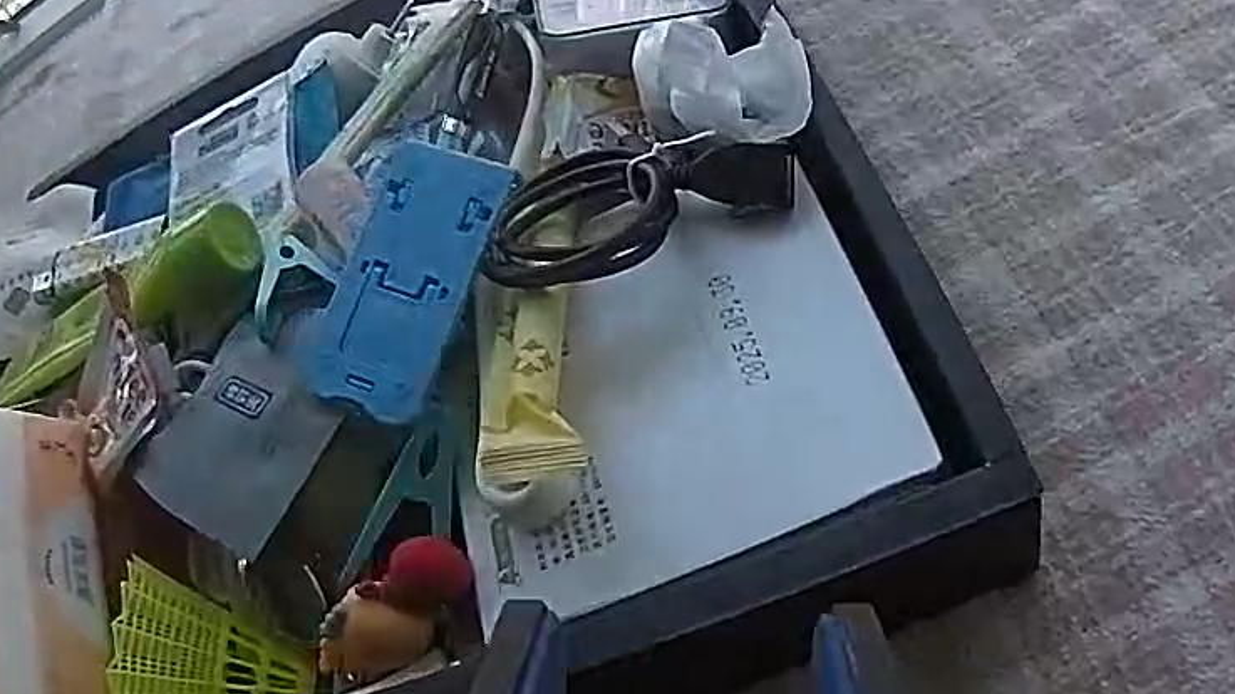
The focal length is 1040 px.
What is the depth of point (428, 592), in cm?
24.5
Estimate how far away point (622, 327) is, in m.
0.280
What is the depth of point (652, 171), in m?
0.276
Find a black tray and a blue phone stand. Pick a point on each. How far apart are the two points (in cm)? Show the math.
Black tray: at (917, 269), depth ≈ 25.0 cm
Blue phone stand: at (404, 292), depth ≈ 25.8 cm
Difference across the image ≈ 12.9 cm
Depth difference = 25.8 − 25.0 = 0.8 cm
Total distance = √(difference across the image² + depth difference²) = √(12.9² + 0.8²) = 12.9 cm
